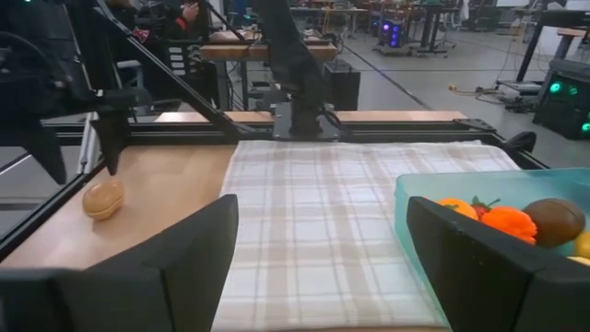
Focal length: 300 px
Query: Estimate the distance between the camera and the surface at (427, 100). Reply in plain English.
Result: Looking through the camera, the surface at (427, 100) is about 346.1 cm away.
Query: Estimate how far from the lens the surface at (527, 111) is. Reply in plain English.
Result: The distance between the lens and the surface at (527, 111) is 329.7 cm.
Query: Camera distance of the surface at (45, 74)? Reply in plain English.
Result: In this image, the depth of the surface at (45, 74) is roughly 28.9 cm.
